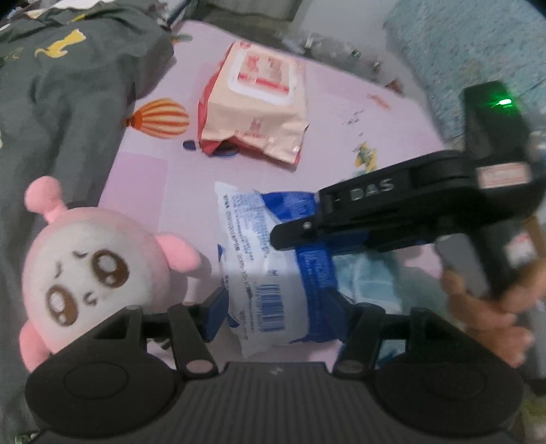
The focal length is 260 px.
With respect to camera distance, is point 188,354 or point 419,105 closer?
point 188,354

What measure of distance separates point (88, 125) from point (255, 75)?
17.7 centimetres

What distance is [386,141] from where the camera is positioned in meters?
0.358

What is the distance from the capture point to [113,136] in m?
0.186

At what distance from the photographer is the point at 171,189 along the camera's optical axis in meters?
0.209

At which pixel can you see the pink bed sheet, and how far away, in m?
(341,136), 0.321 m

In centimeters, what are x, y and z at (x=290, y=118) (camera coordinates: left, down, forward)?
(-1.6, -11.2, 23.6)

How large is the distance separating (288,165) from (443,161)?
0.187 metres

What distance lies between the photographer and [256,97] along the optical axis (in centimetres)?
22.6

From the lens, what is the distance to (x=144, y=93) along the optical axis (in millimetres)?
221

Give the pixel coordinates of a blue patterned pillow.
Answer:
[477,44]

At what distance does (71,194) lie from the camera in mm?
148

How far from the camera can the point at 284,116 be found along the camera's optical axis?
23.3 cm

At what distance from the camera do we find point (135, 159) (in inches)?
7.99

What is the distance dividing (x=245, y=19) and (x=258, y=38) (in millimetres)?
364

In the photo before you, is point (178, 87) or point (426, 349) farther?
point (178, 87)

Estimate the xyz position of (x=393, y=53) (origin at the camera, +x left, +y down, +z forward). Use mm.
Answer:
(-819, -1226, 1293)

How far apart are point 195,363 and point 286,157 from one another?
0.218 m

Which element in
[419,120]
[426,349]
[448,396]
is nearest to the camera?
[448,396]
